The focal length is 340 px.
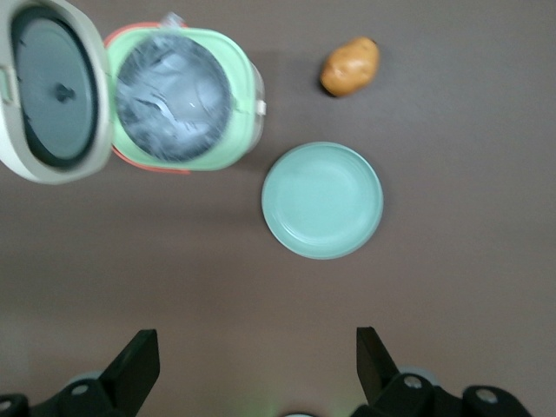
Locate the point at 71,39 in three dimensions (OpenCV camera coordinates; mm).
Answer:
(-216, -175, 340)

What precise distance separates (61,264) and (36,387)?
322mm

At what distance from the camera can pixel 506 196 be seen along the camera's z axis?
55.4cm

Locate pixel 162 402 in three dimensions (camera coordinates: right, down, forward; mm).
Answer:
(-262, 424, 725)

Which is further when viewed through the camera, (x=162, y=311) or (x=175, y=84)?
(x=162, y=311)

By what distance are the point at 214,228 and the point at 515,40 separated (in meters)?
0.566

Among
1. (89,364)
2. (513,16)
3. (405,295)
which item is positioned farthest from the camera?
(89,364)

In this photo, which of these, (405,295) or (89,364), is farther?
(89,364)

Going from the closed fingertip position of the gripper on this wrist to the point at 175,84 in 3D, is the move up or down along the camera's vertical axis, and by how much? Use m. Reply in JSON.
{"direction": "up", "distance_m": 0.193}

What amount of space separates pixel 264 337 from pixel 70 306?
1.325 feet

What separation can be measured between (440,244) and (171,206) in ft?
1.590

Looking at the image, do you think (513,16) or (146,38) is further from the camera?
(513,16)

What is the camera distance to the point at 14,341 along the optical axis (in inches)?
28.27

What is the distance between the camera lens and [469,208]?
0.564 m

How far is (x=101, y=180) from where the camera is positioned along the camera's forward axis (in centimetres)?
60.8

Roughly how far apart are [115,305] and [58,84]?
477 millimetres

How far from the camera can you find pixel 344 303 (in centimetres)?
62.8

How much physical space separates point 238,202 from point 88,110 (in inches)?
11.09

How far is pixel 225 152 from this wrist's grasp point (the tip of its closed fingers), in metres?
0.279

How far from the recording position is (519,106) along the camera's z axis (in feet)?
1.699

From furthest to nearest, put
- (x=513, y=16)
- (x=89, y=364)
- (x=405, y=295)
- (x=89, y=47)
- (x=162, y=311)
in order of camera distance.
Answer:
1. (x=89, y=364)
2. (x=162, y=311)
3. (x=405, y=295)
4. (x=513, y=16)
5. (x=89, y=47)

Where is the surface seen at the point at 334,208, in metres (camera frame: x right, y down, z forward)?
(0.091, -0.002, 0.578)

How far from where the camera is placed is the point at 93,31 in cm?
35.6

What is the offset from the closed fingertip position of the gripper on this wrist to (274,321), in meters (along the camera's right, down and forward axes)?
(-0.006, 0.164, 0.495)

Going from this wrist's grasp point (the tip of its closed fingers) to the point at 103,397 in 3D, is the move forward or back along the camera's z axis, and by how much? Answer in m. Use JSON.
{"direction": "back", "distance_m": 0.063}

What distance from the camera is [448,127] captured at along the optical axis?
534 mm

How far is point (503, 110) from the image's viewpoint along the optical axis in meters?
0.521
